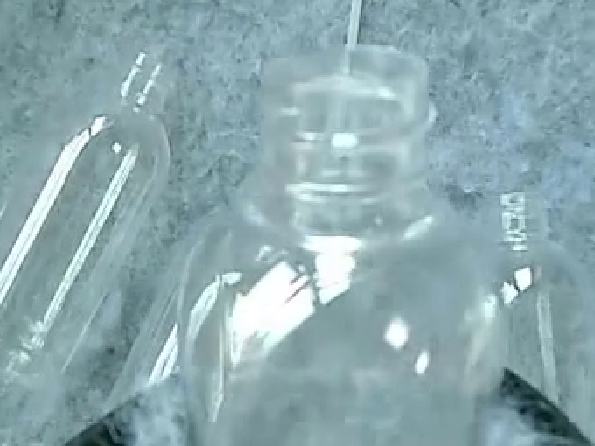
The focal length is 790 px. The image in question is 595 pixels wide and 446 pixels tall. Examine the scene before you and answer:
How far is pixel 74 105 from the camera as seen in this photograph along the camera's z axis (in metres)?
0.26

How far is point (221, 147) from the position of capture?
0.26m

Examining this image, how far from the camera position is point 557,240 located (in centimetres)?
25.6

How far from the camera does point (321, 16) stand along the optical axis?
10.15 inches

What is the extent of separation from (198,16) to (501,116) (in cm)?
10.1

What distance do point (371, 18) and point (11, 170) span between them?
0.13 meters

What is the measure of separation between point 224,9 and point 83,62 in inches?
1.98

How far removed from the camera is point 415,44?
0.842ft

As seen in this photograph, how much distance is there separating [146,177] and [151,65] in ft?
0.12

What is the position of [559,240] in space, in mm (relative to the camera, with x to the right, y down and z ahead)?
(81, 6, 256)

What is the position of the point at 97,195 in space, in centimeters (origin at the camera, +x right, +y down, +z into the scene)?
(-6.8, -1.0, 26.5)

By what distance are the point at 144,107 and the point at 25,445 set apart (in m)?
0.13

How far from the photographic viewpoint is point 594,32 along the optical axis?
25.3 centimetres

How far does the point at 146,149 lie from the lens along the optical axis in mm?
263

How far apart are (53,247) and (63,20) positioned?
2.99 inches

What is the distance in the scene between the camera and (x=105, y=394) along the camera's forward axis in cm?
26.7

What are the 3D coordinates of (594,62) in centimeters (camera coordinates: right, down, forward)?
(8.9, -4.8, 25.4)

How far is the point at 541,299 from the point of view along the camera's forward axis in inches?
10.09
